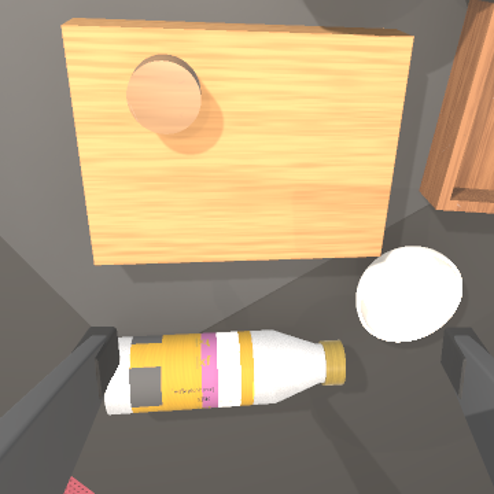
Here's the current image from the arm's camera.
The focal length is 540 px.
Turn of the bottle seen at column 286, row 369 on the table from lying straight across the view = 1 deg
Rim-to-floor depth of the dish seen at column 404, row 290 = 16 millimetres
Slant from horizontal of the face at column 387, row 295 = 0 deg
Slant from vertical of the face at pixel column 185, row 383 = 67 deg
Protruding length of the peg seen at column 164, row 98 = 16 millimetres
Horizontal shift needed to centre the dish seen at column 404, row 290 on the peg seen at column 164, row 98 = 202 millimetres
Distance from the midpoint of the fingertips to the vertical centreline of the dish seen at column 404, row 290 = 139 millimetres
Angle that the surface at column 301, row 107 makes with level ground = 0 deg
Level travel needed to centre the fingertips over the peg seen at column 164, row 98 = 65 millimetres
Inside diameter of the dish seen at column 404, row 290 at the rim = 68 millimetres
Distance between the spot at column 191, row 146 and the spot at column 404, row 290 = 181 millimetres
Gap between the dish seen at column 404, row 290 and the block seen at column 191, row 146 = 11 millimetres
